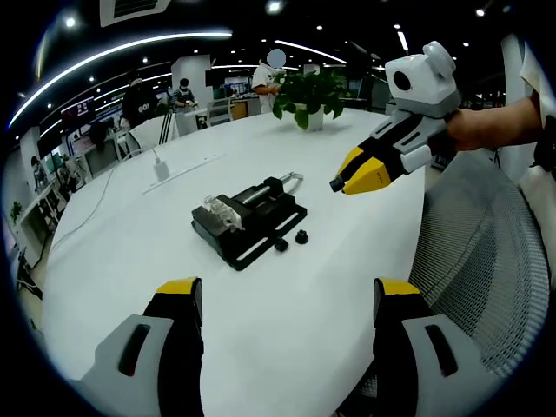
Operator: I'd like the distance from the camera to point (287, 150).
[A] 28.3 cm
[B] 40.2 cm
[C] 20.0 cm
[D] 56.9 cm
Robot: [D]
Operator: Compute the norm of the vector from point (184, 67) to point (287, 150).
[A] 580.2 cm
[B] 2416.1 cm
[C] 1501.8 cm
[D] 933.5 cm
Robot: [A]
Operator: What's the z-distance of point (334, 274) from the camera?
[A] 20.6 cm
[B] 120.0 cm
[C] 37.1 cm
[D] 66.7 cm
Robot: [A]
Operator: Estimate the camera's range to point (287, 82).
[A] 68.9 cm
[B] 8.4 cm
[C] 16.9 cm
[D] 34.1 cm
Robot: [A]
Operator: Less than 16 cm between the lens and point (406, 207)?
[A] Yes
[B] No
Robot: [B]
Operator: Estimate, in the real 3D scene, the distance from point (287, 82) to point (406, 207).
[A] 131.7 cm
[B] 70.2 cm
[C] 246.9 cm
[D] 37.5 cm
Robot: [B]
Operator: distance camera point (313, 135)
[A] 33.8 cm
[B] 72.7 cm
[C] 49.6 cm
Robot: [B]
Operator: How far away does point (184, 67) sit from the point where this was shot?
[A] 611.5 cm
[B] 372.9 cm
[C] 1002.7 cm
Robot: [B]
